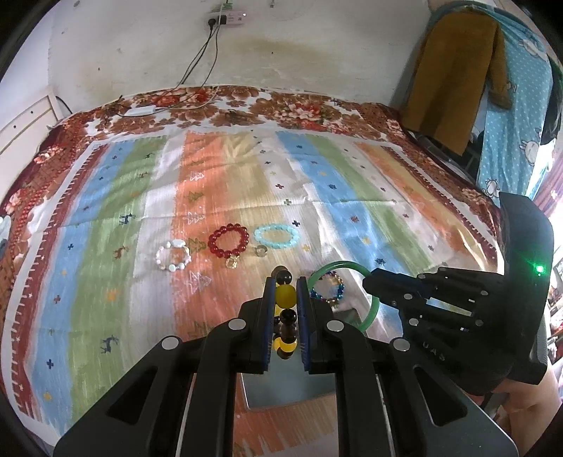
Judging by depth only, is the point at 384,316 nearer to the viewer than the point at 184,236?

Yes.

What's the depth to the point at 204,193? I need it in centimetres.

43.2 cm.

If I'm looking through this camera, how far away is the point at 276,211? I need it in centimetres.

42.8 cm.

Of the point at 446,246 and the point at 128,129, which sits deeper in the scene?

The point at 128,129.

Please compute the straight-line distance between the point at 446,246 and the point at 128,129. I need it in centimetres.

111.3 cm.

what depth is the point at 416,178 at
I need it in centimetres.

73.1 cm.

